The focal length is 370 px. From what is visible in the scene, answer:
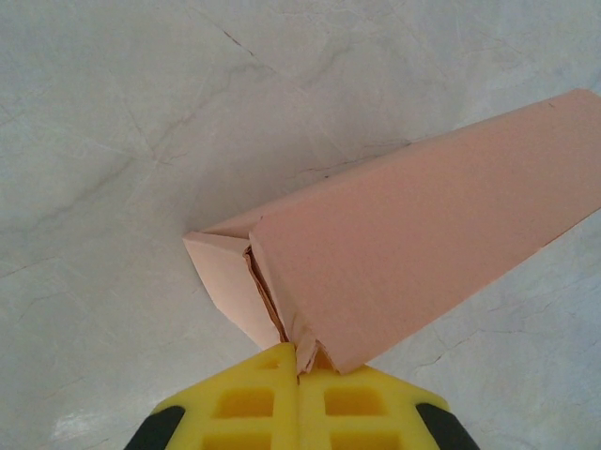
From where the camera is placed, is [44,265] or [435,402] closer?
[435,402]

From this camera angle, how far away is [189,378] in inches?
7.46

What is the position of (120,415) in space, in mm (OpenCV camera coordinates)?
(-84, 92, 176)

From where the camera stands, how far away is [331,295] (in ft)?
0.264

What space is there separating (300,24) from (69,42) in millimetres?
108

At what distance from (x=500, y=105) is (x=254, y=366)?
0.910 ft

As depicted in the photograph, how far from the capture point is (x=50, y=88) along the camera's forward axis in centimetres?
14.7

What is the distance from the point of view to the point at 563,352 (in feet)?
1.190

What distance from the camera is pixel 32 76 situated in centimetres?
14.4

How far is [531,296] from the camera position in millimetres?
322

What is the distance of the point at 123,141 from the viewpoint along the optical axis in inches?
6.35

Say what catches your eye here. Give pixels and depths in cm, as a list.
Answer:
- paper box [413, 244]: 9.2 cm

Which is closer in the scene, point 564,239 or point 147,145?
point 147,145

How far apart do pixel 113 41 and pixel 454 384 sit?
0.318m

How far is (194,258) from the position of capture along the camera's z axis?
6.63 inches

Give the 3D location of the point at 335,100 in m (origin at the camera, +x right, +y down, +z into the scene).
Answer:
(0.023, -0.071, 0.207)

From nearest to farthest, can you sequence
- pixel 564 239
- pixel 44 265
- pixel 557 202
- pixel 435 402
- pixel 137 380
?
1. pixel 435 402
2. pixel 557 202
3. pixel 44 265
4. pixel 137 380
5. pixel 564 239
